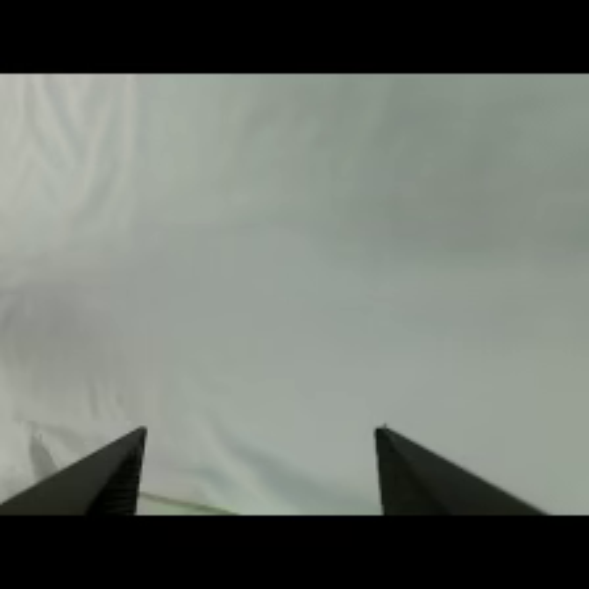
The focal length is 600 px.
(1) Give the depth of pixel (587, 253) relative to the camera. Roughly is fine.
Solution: 8 inches
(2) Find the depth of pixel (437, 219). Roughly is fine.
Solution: 9 inches
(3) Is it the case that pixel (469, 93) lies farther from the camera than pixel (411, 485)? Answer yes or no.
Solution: yes
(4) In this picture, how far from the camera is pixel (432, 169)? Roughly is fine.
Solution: 9 inches
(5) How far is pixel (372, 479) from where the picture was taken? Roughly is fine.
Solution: 12 inches
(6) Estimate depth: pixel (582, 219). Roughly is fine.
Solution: 8 inches
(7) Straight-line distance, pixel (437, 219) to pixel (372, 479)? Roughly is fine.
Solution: 5 inches
